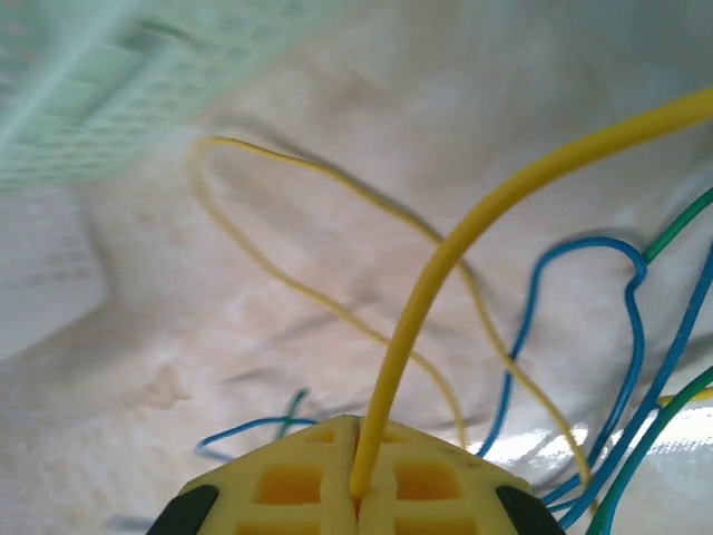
Any idea how far the spot at (67, 430) is from the spot at (661, 83), in cm? No need to be exact.
~46 cm.

Any idea how far the spot at (242, 279) is from the spot at (178, 365), in cm? No need to be exact.
~9 cm.

Any idea how far the spot at (636, 369) is from the spot at (695, 175), in cm? No need to be exact.
~6 cm.

Tell me the distance from the viewpoint to the spot at (661, 83). [cm] No need to be exact.
~12 cm.

Can you see whether the spot at (636, 369) or the spot at (231, 448) is farther from the camera?
The spot at (231, 448).

How far is the spot at (695, 175) from me, looking through this camera, in cm? No need to be exact.
~12 cm.

How far is the spot at (242, 279) from where the picture was taken, in cm? No need to be exact.
~22 cm.

